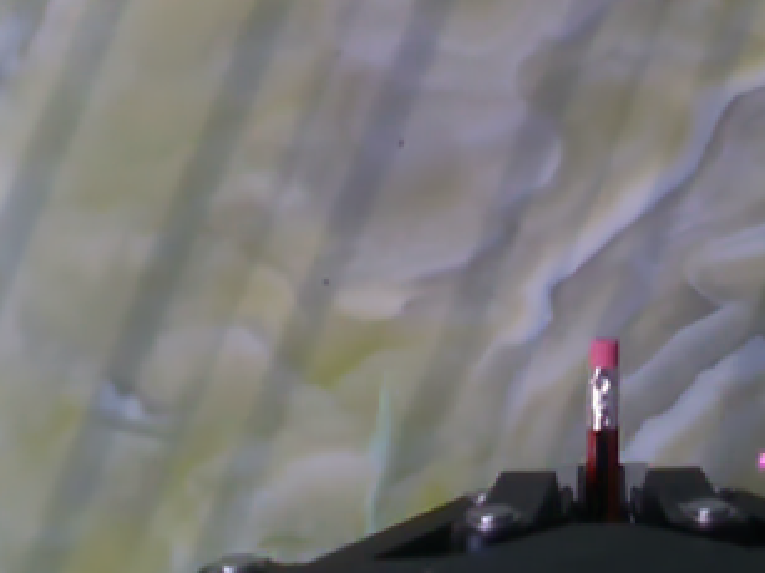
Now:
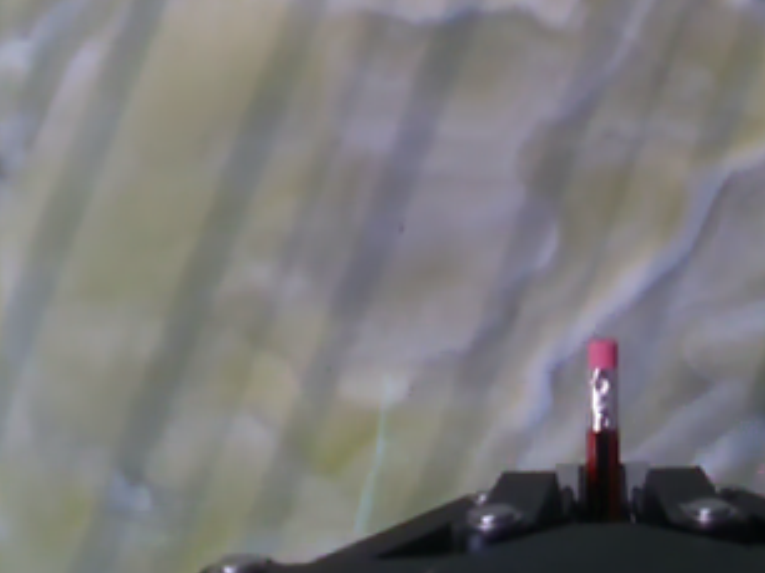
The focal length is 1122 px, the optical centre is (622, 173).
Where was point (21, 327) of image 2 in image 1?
[13, 234]
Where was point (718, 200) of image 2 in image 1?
[723, 119]
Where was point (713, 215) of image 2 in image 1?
[717, 134]
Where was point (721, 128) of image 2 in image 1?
[726, 47]
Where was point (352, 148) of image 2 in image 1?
[352, 59]
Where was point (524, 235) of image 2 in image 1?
[525, 151]
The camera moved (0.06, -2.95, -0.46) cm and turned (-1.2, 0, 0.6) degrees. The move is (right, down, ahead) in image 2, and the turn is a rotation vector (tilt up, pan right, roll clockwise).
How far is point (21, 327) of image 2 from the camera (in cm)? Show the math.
Same point in image 1: (13, 234)
Lens distortion: small
Without the rotation = (13, 234) rotated by (1.2, 0, -0.6) degrees = (14, 217)
Parallax in y = 217 - 327 = -110 px
Pixels from centre = 217 - 173 = 44 px
Depth = (focal length * move down - pixels from centre * move ahead) / parallax = (1122 * (-2.95) - 44 * (-0.46)) / (-110) = (-3309.9 - (-20.24)) / (-110) = -3289.66 / (-110) = 29.9 cm
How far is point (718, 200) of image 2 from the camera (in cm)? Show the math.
Same point in image 1: (723, 119)
Lens distortion: small
Without the rotation = (723, 119) rotated by (1.2, 0, -0.6) degrees = (722, 94)
Parallax in y = 94 - 200 = -106 px
Pixels from centre = 94 - 173 = -79 px
Depth = (focal length * move down - pixels from centre * move ahead) / parallax = (1122 * (-2.95) - (-79) * (-0.46)) / (-106) = (-3309.9 - 36.34) / (-106) = -3346.24 / (-106) = 31.6 cm
